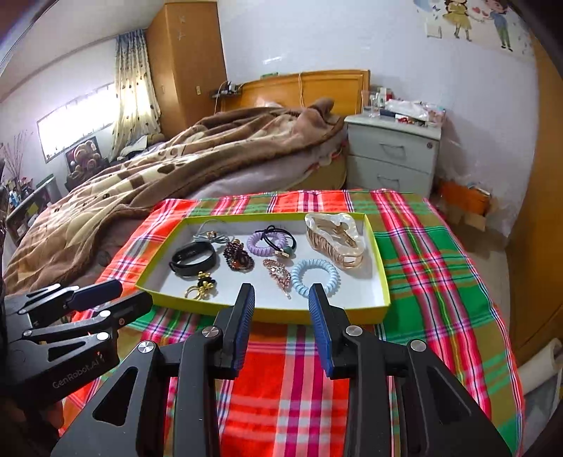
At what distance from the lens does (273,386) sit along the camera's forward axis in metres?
0.15

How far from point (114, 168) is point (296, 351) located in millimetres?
1609

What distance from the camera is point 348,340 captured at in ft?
0.24

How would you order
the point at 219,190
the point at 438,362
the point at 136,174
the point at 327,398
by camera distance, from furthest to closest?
the point at 136,174, the point at 219,190, the point at 327,398, the point at 438,362

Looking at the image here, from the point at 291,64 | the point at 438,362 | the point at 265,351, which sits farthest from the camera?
the point at 291,64

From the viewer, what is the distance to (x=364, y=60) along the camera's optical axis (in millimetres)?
933

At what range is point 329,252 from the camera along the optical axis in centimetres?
24.9

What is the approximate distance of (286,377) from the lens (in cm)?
15.8

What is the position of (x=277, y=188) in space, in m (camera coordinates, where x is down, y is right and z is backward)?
(-0.155, -0.009, -0.699)

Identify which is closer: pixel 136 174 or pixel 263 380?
pixel 263 380

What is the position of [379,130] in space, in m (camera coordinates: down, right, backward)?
(-0.413, 0.388, -0.711)

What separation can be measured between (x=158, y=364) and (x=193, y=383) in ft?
0.07

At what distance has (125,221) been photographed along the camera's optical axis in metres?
0.45

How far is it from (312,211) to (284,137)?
736 mm

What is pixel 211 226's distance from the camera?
0.33 m

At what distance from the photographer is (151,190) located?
52.6cm

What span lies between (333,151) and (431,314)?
0.84 m

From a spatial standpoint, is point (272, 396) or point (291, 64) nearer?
point (272, 396)

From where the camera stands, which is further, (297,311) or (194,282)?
(194,282)

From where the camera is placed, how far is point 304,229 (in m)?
0.31

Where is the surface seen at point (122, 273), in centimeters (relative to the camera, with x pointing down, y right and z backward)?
(6.1, -25.4, -28.0)

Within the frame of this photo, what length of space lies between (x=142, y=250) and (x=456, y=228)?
4.119 feet

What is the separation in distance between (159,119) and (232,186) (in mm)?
2259
